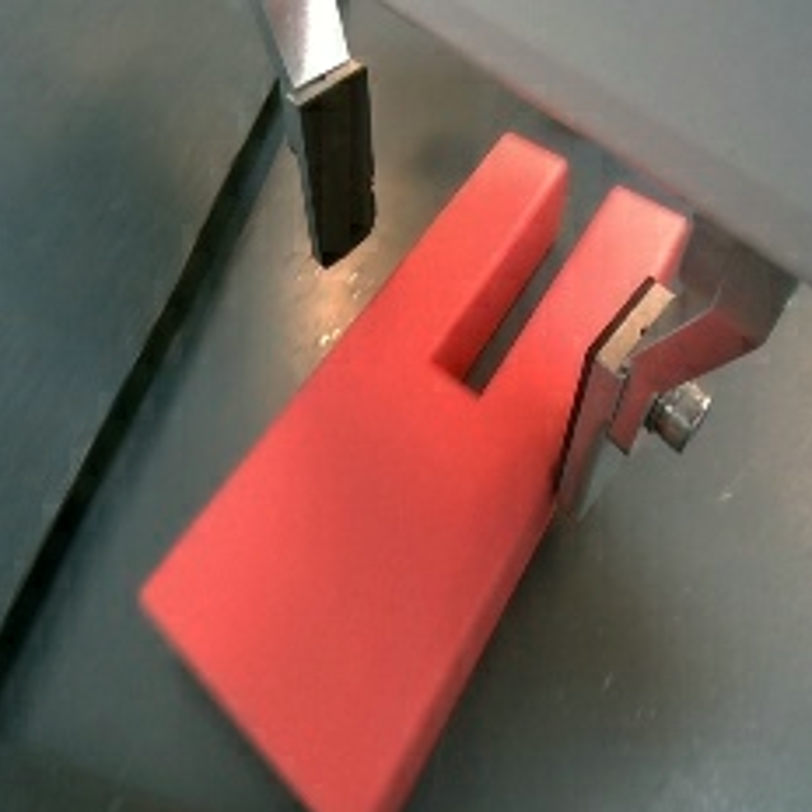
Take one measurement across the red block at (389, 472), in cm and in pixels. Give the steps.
True span ≈ 6.6 cm
Edges: (281, 416), (533, 547)
Apparent span = √((533 - 281)² + (547 - 416)²) = 284 px
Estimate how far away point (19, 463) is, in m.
0.14
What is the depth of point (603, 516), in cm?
14.6
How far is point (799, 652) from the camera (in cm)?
12.8
